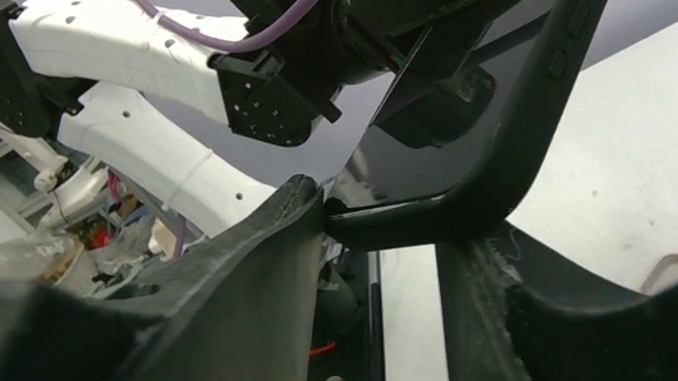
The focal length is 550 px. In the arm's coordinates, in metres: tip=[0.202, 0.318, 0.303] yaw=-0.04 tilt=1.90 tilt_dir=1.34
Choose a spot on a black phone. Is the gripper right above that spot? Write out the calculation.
Black phone: pixel (435, 178)
Where the gripper would land: (378, 188)
Error right in the image ≈ 0.023 m
Error up in the image ≈ -0.033 m
Image right, in the arm's axes = (cos(yaw), sin(yaw)) = (cos(-0.04), sin(-0.04)) = (0.999, -0.040)
Image up, in the arm's axes = (-sin(yaw), cos(yaw)) = (0.040, 0.999)
Move = error right · image right + error up · image up = 0.023 · (0.999, -0.040) + (-0.033) · (0.040, 0.999) = (0.022, -0.034) m
New position = tip + move = (0.202, 0.318) + (0.022, -0.034) = (0.224, 0.284) m
Length of the move = √(0.022² + (-0.034)²) = 0.040 m
Lined up (within 0.02 m)? 0.040 ≥ 0.02, so no
